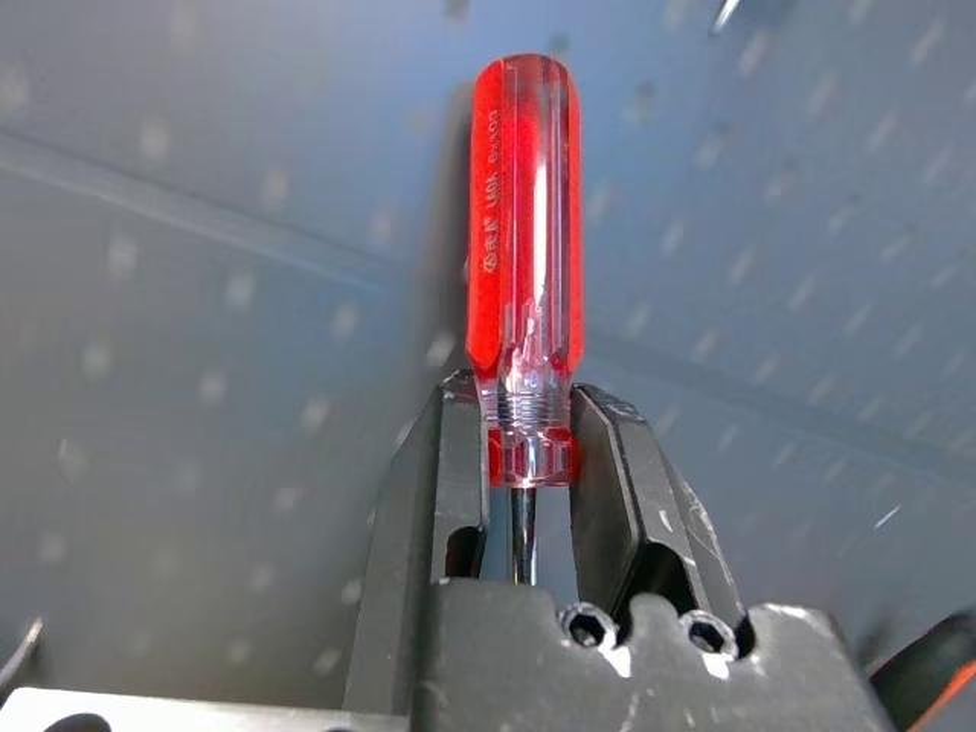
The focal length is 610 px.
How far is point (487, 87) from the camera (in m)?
0.121
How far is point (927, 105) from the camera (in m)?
0.173
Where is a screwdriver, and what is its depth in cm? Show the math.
Position in the image: (525, 260)
Edges: (467, 318), (581, 318)
Apparent span = 581 - 467 = 114 px
Real span ~ 2.3 cm
Depth = focal length * real span / apparent span = 610 * 2.3 / 114 = 12.3 cm
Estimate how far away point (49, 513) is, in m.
0.144
